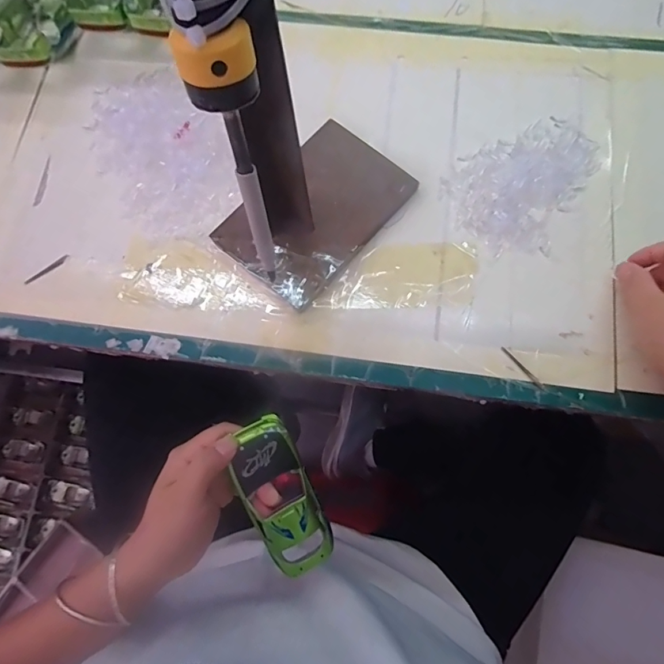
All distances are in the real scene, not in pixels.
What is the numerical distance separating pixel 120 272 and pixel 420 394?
0.553m

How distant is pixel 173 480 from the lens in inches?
11.79

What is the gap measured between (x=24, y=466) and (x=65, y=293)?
0.944 m

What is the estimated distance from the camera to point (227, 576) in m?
0.396

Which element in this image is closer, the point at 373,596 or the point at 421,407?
the point at 373,596

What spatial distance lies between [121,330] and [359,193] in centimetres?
22.2

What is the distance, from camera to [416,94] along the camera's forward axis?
0.396 meters

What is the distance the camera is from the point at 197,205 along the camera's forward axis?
37.7 cm

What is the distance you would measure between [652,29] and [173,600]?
0.664 meters

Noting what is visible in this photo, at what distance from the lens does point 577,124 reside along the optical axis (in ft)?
1.232

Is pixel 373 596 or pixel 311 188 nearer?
pixel 311 188

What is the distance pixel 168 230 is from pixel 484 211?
0.266 metres

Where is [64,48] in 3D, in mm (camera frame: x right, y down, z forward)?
(-249, -264, 411)

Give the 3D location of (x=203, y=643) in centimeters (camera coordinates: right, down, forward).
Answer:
(-9.2, 22.3, 31.8)

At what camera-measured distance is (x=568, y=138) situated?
14.66 inches

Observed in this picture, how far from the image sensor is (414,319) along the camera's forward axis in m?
0.342

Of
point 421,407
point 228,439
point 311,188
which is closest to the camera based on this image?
point 228,439

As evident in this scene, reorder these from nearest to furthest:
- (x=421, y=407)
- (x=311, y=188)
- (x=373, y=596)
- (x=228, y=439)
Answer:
(x=228, y=439) < (x=311, y=188) < (x=373, y=596) < (x=421, y=407)

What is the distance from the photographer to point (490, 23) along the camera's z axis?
409 millimetres

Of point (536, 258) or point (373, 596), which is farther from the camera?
point (373, 596)

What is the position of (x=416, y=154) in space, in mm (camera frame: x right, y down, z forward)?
(75, -156, 380)

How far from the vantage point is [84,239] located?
0.373 metres

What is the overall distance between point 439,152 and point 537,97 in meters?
0.106
